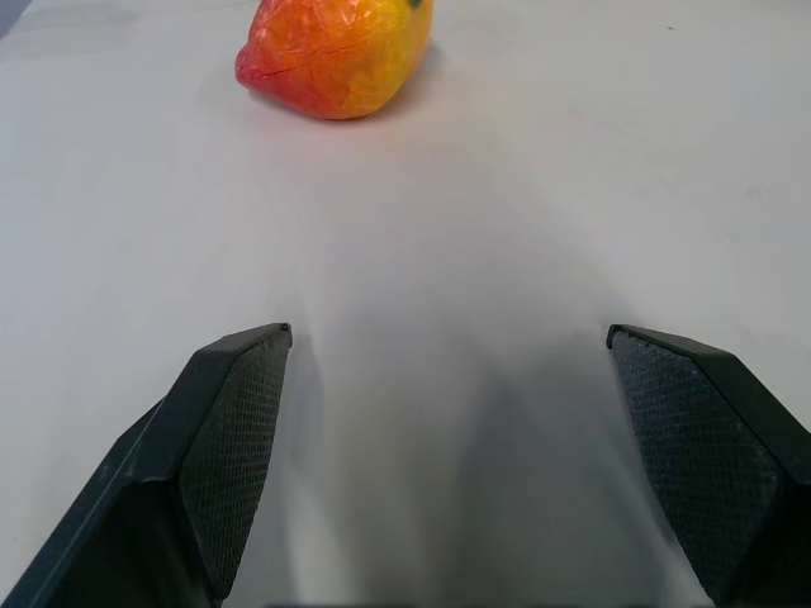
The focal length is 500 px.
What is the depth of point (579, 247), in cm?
12.5
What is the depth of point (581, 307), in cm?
11.4
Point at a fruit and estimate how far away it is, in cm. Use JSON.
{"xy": [337, 51], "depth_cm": 14.8}
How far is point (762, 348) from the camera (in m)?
0.104
